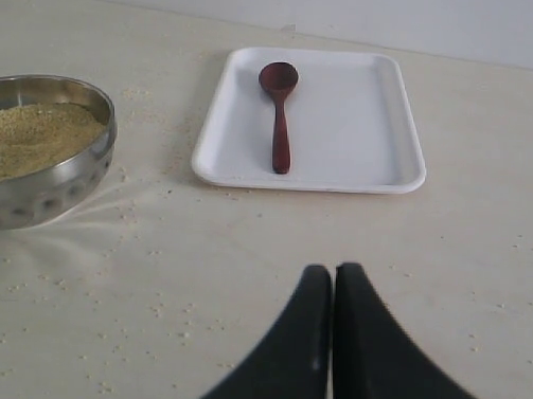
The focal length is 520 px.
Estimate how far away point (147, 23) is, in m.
0.671
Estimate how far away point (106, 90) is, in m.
0.529
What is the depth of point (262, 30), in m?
0.682
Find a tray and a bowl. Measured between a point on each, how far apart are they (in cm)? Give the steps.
Tray: pixel (360, 132), depth ~ 49.7 cm
Bowl: pixel (53, 188), depth ~ 32.7 cm
Offset in the image plane ~ 20.4 cm
Depth offset = 49.7 - 32.7 = 17.0 cm
Straight-line distance = sqrt(offset in the image plane**2 + depth offset**2) = sqrt(20.4**2 + 17.0**2) = 26.6 cm
